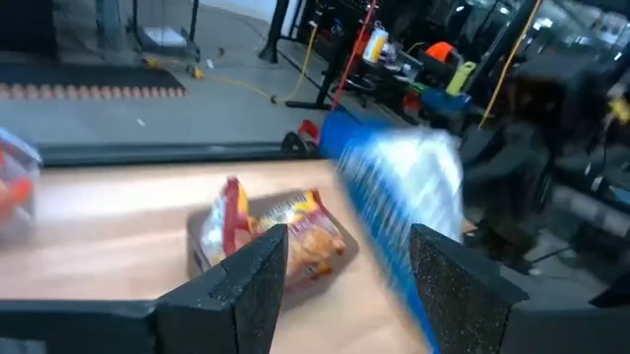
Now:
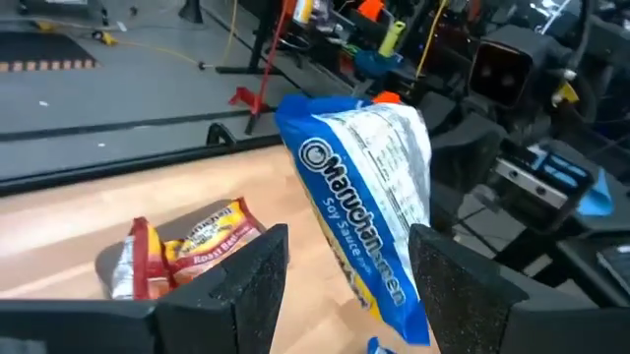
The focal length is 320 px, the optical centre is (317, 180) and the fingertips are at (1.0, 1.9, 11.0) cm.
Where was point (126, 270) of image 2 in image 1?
[217, 222]
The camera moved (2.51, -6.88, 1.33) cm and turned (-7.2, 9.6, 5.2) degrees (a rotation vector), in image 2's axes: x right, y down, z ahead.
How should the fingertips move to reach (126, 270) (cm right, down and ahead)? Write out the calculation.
Match in image 1: (217, 222)
Lens distortion: small
Corrected for the turn = (217, 222) rotated by (7.2, -9.6, -5.2) degrees = (159, 195)
Parallax in y = 195 - 270 = -75 px
Pixels from centre = 195 - 180 = 15 px
Depth = (focal length * move down - pixels from centre * move ahead) / parallax = (320 * (-6.88) - 15 * 1.33) / (-75) = (-2201.6 - 19.95) / (-75) = -2221.55 / (-75) = 29.6 cm
Right of the camera ≈ -17.9 cm
Down from the camera ≈ 8.5 cm
Offset = (right, down, depth) - fingertips = (-17.9, 8.5, 29.6) - (1.0, 1.9, 11.0) = (-18.9, 6.6, 18.6) cm
Would closing now pinch that exact spot? no
